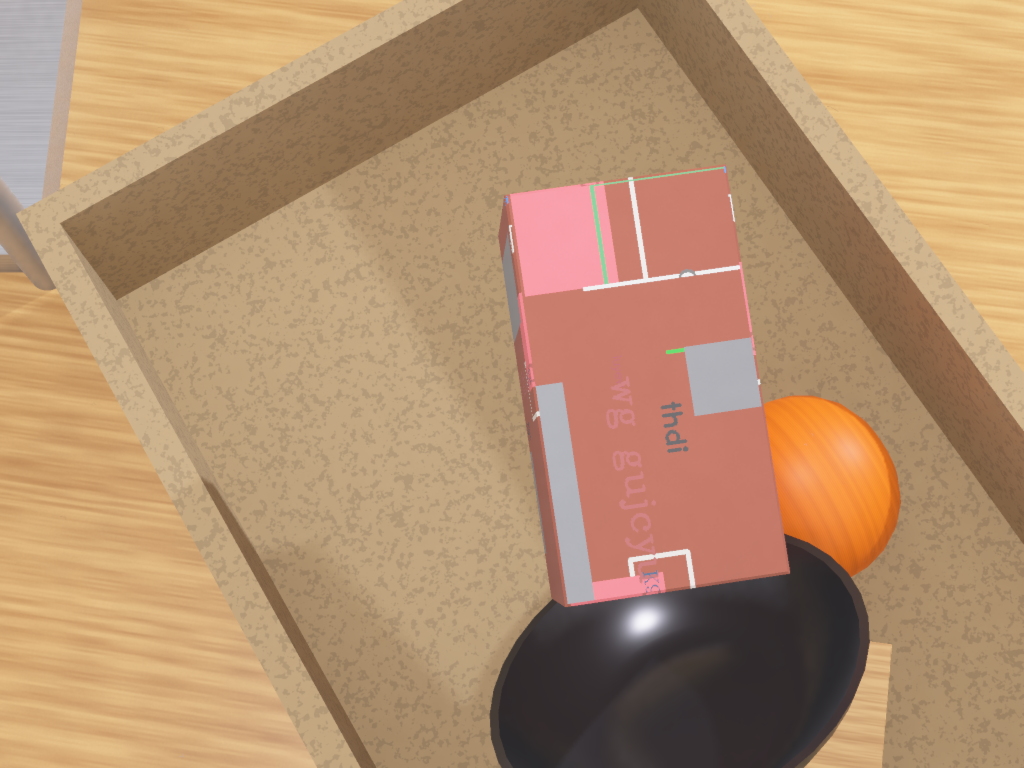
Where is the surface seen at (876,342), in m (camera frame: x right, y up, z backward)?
(0.135, 0.015, -0.683)

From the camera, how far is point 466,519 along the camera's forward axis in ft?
2.207

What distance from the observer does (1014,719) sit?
0.634 m

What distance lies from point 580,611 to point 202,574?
5.82 inches

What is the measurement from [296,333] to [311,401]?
2.8 centimetres

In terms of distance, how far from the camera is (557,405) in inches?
21.11

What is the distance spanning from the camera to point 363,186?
72.1cm

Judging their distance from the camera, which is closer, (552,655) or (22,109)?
(552,655)

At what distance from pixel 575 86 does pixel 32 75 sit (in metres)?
0.216

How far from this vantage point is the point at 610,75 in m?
0.729

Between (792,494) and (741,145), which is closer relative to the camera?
(792,494)

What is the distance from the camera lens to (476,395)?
688 millimetres

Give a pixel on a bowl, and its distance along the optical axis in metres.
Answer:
(687, 674), 0.604 metres

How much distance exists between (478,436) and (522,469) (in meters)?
0.021

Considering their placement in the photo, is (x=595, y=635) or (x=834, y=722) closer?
(x=834, y=722)

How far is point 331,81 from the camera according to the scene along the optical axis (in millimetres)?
662

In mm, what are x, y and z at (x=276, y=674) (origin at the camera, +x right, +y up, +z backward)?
(-75, -92, -586)

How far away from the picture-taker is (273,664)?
1.925 ft
